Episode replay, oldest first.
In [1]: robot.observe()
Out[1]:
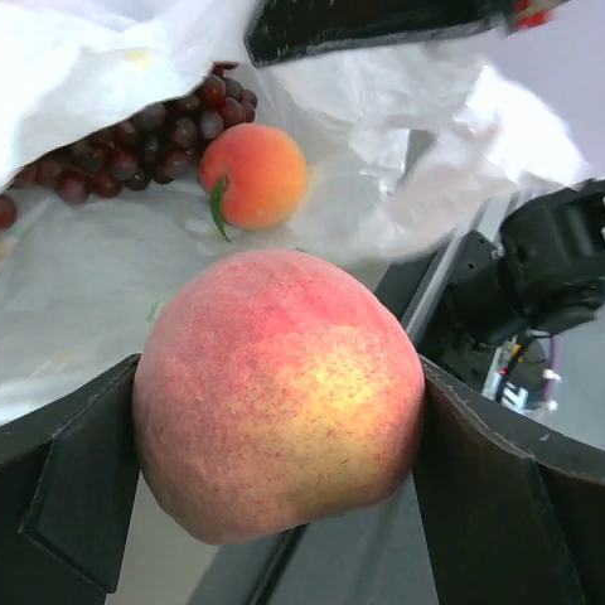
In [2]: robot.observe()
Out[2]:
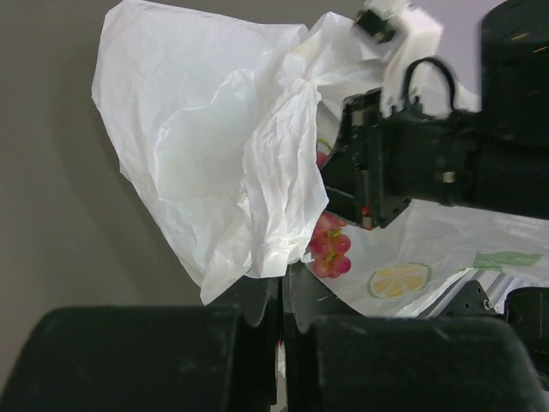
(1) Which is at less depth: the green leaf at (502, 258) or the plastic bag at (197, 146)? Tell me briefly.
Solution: The plastic bag is closest.
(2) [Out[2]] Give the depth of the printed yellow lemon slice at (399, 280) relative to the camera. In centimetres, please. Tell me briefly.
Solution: Close to 32.6 cm.
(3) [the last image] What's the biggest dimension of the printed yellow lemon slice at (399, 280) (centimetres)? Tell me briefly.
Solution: 5.9 cm end to end.
